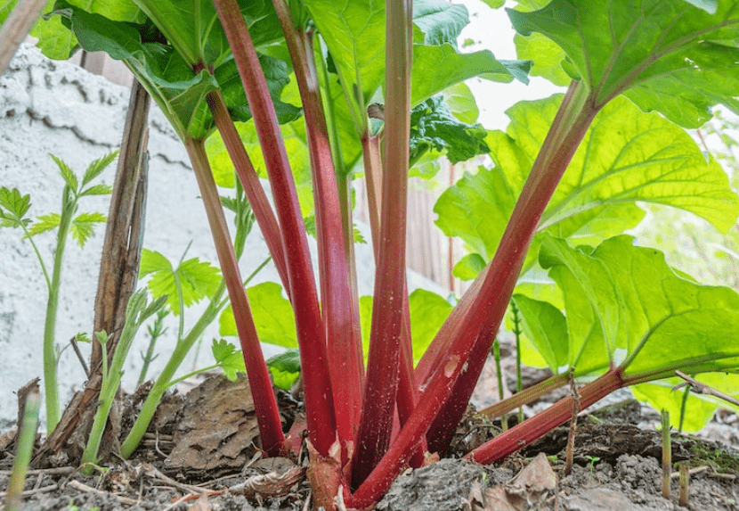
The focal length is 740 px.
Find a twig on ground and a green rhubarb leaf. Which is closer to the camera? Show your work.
Twig on ground: pixel (572, 424), depth ≈ 50.8 cm
Green rhubarb leaf: pixel (458, 70), depth ≈ 57.4 cm
Depths: 50.8 < 57.4
Answer: twig on ground
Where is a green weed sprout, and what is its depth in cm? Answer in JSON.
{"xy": [116, 366], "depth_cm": 52.6}
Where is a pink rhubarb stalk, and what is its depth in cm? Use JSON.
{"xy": [486, 296], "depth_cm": 53.1}
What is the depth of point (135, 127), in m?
0.599
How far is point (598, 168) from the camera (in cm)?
70.8
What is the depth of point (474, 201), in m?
0.789
